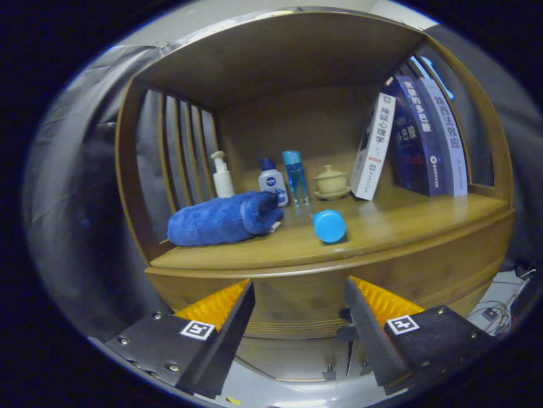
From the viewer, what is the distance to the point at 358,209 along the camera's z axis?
27.2 centimetres

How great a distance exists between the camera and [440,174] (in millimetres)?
210

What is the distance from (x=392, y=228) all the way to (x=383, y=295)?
0.335 feet

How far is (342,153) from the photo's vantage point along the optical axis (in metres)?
0.458

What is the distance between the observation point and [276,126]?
1.572 ft

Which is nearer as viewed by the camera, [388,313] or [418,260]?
[388,313]

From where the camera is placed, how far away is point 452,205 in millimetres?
162

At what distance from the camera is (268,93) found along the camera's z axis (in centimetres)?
44.7

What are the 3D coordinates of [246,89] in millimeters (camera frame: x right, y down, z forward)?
(-80, -346, 398)

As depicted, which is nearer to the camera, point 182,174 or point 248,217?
point 248,217

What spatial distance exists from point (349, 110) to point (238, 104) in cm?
32.6

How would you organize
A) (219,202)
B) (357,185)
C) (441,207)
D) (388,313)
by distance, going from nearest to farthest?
(388,313), (441,207), (219,202), (357,185)

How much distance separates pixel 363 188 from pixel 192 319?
33.4 centimetres

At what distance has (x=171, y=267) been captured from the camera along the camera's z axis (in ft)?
0.681

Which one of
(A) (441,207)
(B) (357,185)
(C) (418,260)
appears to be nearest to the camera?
(C) (418,260)

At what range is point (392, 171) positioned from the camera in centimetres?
41.3

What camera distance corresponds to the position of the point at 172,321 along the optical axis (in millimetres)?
67

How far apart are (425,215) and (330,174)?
23.4 centimetres

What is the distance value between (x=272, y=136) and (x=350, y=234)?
402 mm

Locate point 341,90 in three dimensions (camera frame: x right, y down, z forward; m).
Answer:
(0.187, -0.386, 0.415)

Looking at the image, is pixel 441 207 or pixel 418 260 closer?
pixel 418 260

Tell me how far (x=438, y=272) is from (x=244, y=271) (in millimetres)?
203

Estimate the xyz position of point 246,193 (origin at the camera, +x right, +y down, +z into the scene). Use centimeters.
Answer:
(-4.2, -2.0, 31.1)
